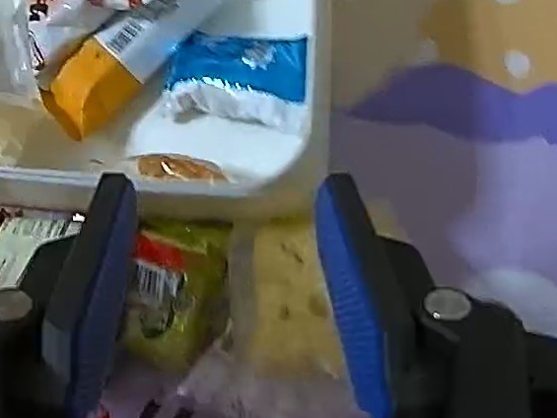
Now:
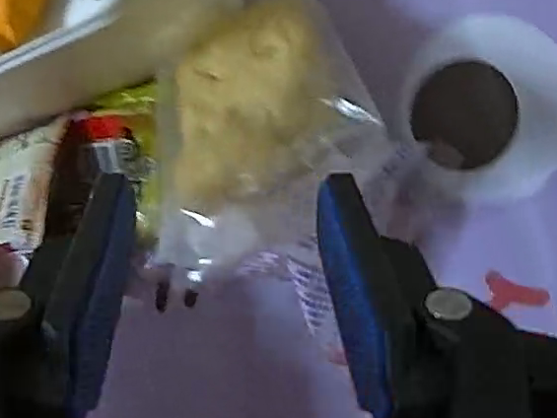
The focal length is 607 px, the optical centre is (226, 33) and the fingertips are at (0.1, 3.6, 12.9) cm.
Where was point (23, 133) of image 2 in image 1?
[59, 215]
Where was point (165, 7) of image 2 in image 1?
[289, 190]
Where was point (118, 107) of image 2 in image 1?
[173, 237]
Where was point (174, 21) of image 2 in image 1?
[284, 198]
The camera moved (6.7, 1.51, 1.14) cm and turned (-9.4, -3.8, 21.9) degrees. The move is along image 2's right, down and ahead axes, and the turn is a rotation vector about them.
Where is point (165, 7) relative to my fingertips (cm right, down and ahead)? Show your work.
Match in image 1: (289, 190)
Lens distortion: small
Without the rotation = (289, 190) rotated by (9.4, 3.8, -21.9) degrees = (362, 49)
Parallax in x = 362 − 165 = 197 px
Pixels from centre = 362 − 226 = 136 px
Depth = (focal length × move right − pixels from centre × move ahead) / parallax = (607 × 6.7 − 136 × 1.14) / 197 = (4066.9 − 155.04) / 197 = 3911.86 / 197 = 19.9 cm
Right of the camera = (x − centre x) × depth / focal length = (165 − 226) × 19.9 / 607 = -2.0 cm
Down from the camera = (y − centre y) × depth / focal length = (7 − 33) × 19.9 / 607 = -0.9 cm
Offset = (right, down, depth) − fingertips = (-2.0, -0.9, 19.9) − (0.1, 3.6, 12.9) = (-2.1, -4.5, 7.0) cm
Is that point where the fingertips would close? no
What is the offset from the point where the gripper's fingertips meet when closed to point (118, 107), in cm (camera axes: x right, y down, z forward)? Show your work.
Match in image 1: (173, 237)
Lens distortion: small
Without the rotation = (173, 237) rotated by (9.4, 3.8, -21.9) degrees = (272, 131)
Parallax in x = 272 − 118 = 154 px
Pixels from centre = 272 − 226 = 46 px
Depth = (focal length × move right − pixels from centre × move ahead) / parallax = (607 × 6.7 − 46 × 1.14) / 154 = (4066.9 − 52.44) / 154 = 4014.46 / 154 = 26.1 cm
Right of the camera = (x − centre x) × depth / focal length = (118 − 226) × 26.1 / 607 = -4.6 cm
Down from the camera = (y − centre y) × depth / focal length = (107 − 33) × 26.1 / 607 = 3.2 cm
Offset = (right, down, depth) − fingertips = (-4.6, 3.2, 26.1) − (0.1, 3.6, 12.9) = (-4.7, -0.4, 13.2) cm
Is that point where the fingertips would close? no
